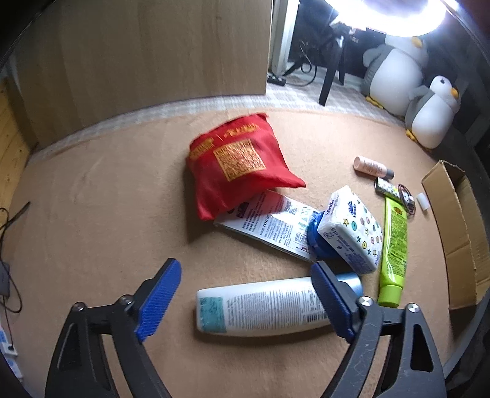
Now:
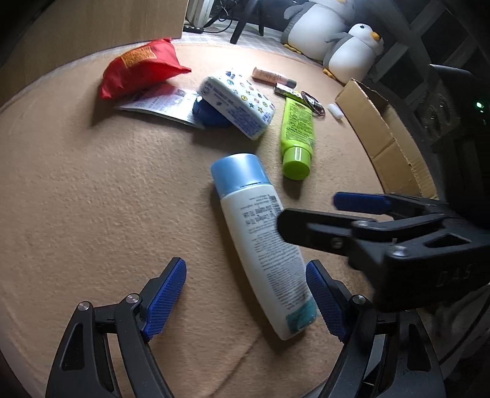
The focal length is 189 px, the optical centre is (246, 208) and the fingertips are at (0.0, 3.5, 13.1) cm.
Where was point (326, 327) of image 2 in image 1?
out of view
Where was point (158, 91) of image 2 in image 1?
[264, 203]
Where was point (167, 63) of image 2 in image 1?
[279, 176]
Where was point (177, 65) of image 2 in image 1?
[289, 177]
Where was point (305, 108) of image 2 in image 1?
[401, 212]
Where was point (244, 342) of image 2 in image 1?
out of view
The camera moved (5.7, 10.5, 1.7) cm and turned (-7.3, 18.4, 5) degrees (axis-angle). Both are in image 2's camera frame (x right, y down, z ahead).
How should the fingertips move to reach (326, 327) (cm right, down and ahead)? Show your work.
In image 1: out of view, so can't triangulate
Estimated depth ≈ 13.8 cm
Right of the camera ≈ 7.4 cm
Down from the camera ≈ 11.0 cm
Offset = (right, down, depth) - fingertips = (7.4, 11.0, 13.8) - (0.0, 3.5, 13.1) = (7.4, 7.5, 0.7) cm
If I closed now, would that point be between the fingertips? no
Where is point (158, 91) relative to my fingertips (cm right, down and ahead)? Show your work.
In image 1: (264, 203)
Lens distortion: too large to triangulate
Estimated depth ≈ 16.6 cm
Right of the camera ≈ -10.0 cm
Down from the camera ≈ -13.3 cm
Offset = (right, down, depth) - fingertips = (-10.0, -13.3, 16.6) - (0.0, 3.5, 13.1) = (-10.0, -16.8, 3.5) cm
If I closed now, would that point be between the fingertips? no
